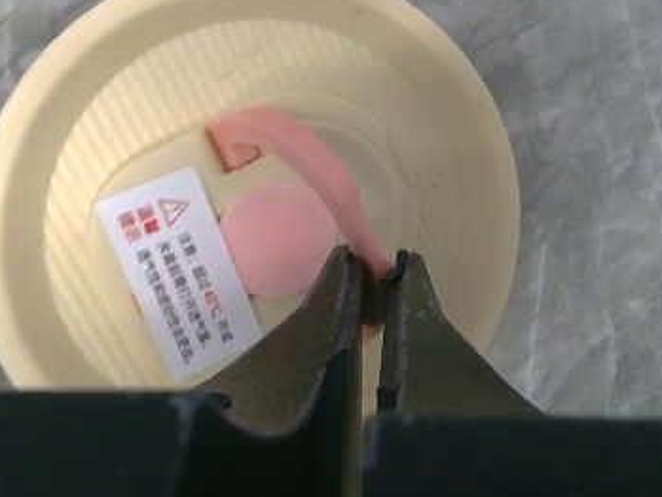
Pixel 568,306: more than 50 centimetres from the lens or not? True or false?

False.

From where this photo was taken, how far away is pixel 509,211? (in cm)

~17.3 centimetres.

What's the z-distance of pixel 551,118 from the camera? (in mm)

~246 millimetres.

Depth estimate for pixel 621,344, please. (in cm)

~27.2 centimetres.

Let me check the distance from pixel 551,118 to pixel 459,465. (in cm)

~23.1 centimetres.

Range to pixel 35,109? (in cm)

~14.8 centimetres.

